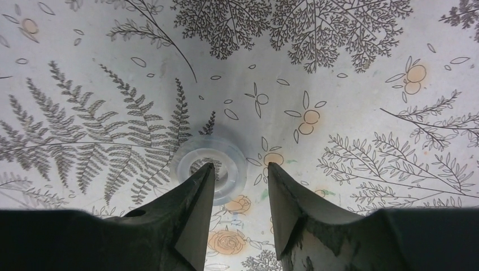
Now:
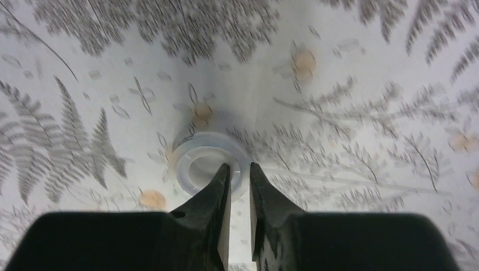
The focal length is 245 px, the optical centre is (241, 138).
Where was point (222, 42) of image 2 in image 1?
[345, 53]
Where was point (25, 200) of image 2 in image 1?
[107, 201]
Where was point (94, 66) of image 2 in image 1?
[217, 70]
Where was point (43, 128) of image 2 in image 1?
[149, 128]
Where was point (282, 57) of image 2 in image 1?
[397, 70]
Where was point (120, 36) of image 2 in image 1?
[250, 43]
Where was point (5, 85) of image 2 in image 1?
[125, 85]
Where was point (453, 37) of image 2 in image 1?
out of view
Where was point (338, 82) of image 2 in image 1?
[443, 96]
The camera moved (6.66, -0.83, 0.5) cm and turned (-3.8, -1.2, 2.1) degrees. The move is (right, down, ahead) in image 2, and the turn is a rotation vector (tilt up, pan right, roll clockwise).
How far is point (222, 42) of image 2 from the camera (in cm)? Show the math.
Same point in image 1: (345, 53)
Lens distortion: small
With the camera's turn undone = (345, 53) rotated by (3.8, 1.2, -2.1) degrees = (350, 29)
Disparity in x = 350 - 222 = 128 px
Pixels from centre = 350 - 241 = 109 px
Depth = (focal length * move right - pixels from centre * move ahead) / disparity = (245 * 6.66 - 109 * 0.5) / 128 = (1631.7 - 54.5) / 128 = 1577.2 / 128 = 12.3 cm
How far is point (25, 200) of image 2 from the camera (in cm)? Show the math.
Same point in image 1: (107, 201)
Lens distortion: small
With the camera's turn undone = (107, 201) rotated by (3.8, 1.2, -2.1) degrees = (118, 188)
Disparity in x = 118 - 25 = 93 px
Pixels from centre = 118 - 241 = -123 px
Depth = (focal length * move right - pixels from centre * move ahead) / disparity = (245 * 6.66 - (-123) * 0.5) / 93 = (1631.7 - (-61.5)) / 93 = 1693.2 / 93 = 18.2 cm
